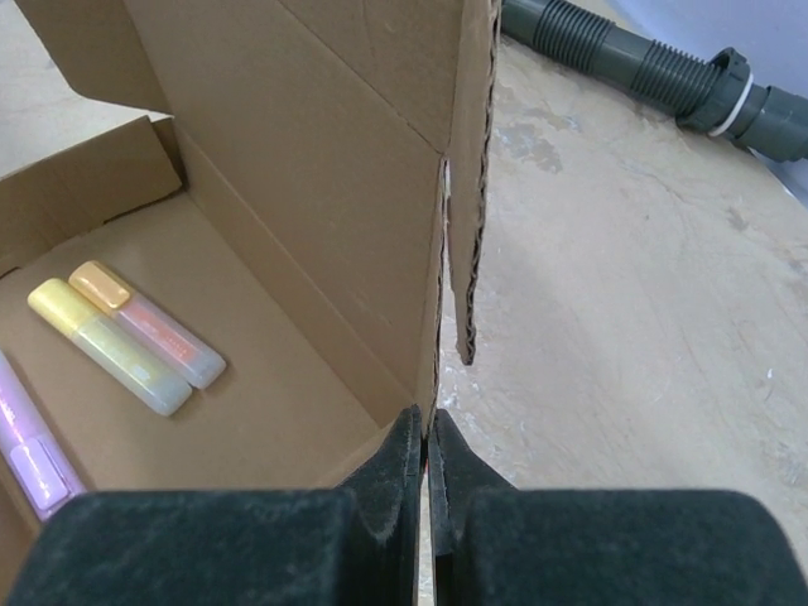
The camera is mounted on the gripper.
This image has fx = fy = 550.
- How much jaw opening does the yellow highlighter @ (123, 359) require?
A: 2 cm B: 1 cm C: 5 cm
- A
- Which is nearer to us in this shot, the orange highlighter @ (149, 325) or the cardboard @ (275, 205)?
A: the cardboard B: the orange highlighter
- A
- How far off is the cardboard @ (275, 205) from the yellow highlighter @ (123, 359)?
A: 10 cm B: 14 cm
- B
